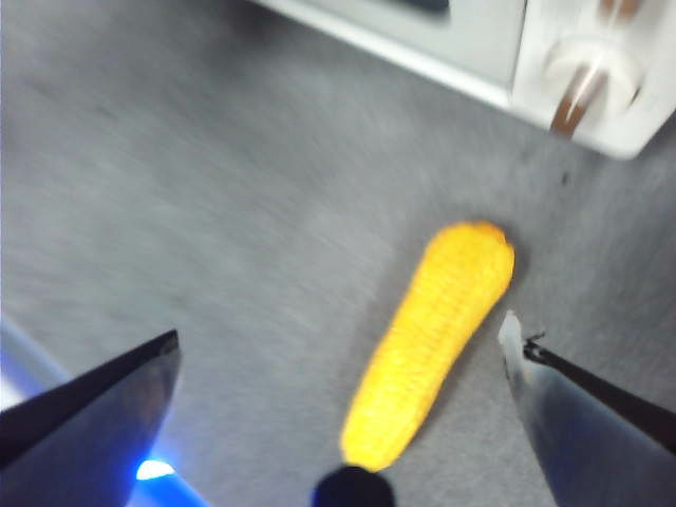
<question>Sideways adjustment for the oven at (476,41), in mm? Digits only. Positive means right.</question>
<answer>58</answer>
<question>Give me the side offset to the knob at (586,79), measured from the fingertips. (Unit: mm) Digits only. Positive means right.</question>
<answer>88</answer>
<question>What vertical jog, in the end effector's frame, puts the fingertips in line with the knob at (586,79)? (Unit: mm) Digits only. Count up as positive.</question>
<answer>68</answer>
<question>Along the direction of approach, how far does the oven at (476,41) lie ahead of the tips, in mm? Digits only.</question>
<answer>115</answer>
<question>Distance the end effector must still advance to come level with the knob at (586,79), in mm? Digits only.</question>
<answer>70</answer>
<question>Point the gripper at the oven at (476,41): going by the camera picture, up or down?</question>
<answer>up</answer>
